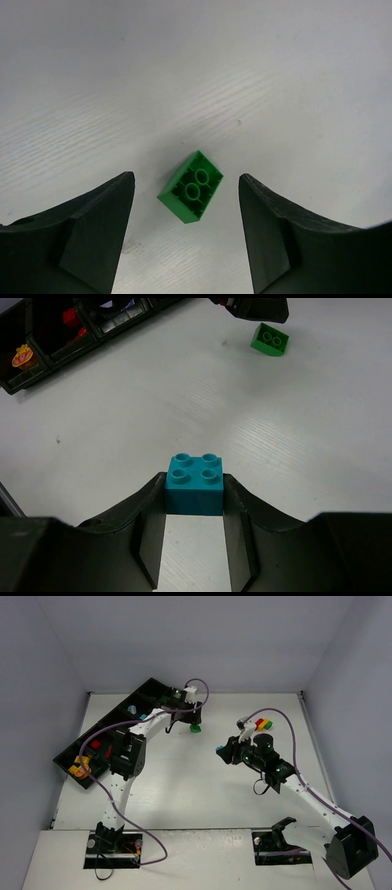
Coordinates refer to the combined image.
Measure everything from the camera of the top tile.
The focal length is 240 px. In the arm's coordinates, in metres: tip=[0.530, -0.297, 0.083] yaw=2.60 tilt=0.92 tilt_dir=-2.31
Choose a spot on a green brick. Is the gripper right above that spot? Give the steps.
Green brick: at (190, 193)
Going straight down, the gripper lands at: (174, 173)
Gap right in the picture ≈ 0.012 m
Gap up in the picture ≈ -0.015 m
Picture right, in the arm's axes = (cos(yaw), sin(yaw)) = (cos(2.60), sin(2.60)) = (-0.857, 0.516)
Picture up, in the arm's axes = (-sin(yaw), cos(yaw)) = (-0.516, -0.857)
Move = gap right * picture right + gap up * picture up = 0.012 * (-0.857, 0.516) + (-0.015) * (-0.516, -0.857) = (-0.003, 0.019) m
Goal = tip + move = (0.530, -0.297) + (-0.003, 0.019) = (0.527, -0.278) m
Distance to move = sqrt((-0.003)^2 + 0.019^2) = 0.019 m
Lined up (within 0.02 m)? 0.019 < 0.02, so yes
